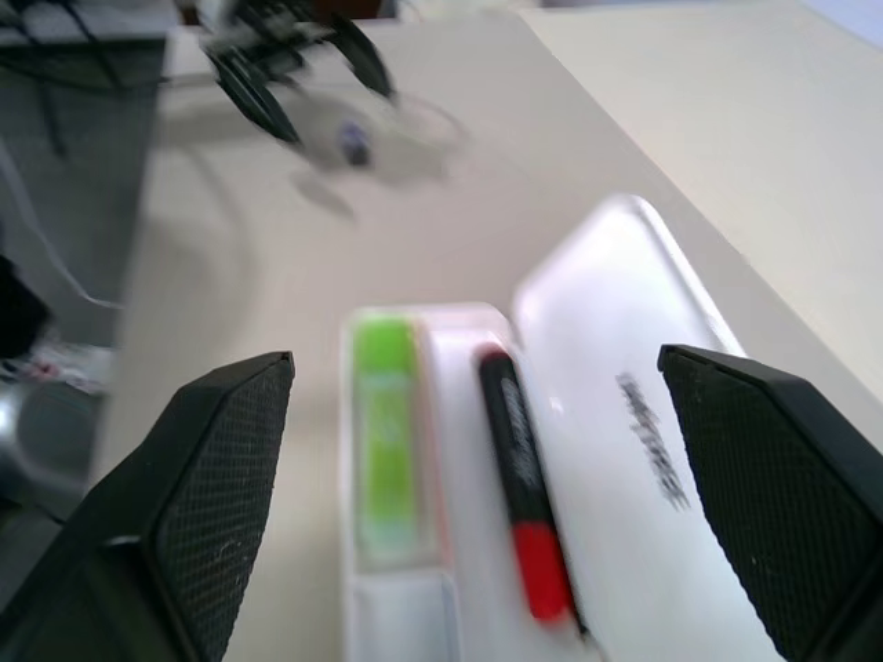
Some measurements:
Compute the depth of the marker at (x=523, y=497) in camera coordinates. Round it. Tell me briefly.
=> Roughly 23 centimeters.
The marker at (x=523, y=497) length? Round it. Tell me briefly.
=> It measures roughly 12 centimeters.
